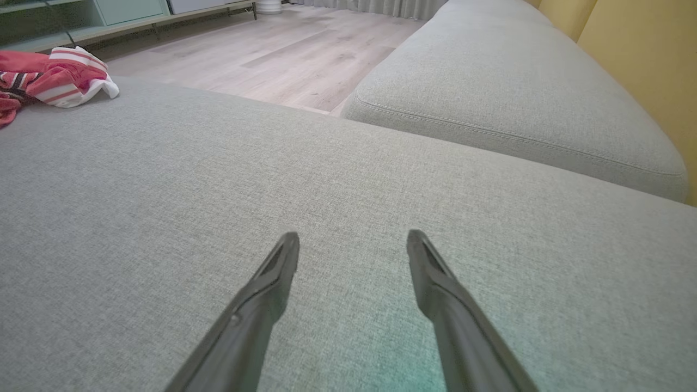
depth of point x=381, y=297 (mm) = 136
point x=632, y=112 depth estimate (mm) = 430
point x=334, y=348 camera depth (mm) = 119
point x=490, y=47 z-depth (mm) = 606
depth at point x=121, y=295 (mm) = 132
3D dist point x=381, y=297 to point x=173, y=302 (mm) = 103
